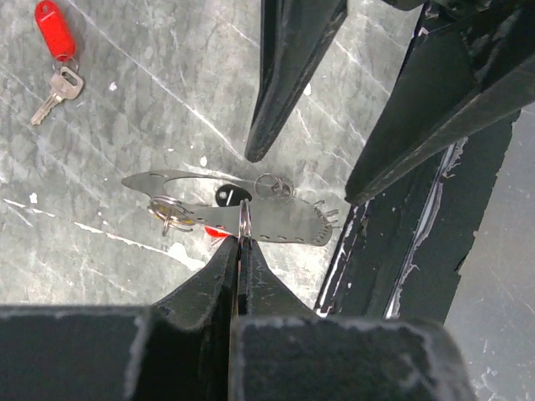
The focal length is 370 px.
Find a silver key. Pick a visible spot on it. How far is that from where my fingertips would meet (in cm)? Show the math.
Where the fingertips would meet: at (242, 243), depth ≈ 14.9 cm
Silver key: at (66, 81), depth ≈ 29.1 cm
Forward = object depth - fingertip depth = 29.1 - 14.9 = 14.2 cm
Right of the fingertips ≈ -14.8 cm
Down from the fingertips ≈ -11.4 cm
Distance = √(forward² + right² + down²) = √(14.2² + (-14.8)² + (-11.4)²) = 23.5 cm
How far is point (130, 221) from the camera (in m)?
0.304
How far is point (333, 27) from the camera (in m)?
0.100
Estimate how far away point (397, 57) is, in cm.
31.5
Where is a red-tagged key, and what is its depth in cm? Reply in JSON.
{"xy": [49, 17], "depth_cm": 28.2}
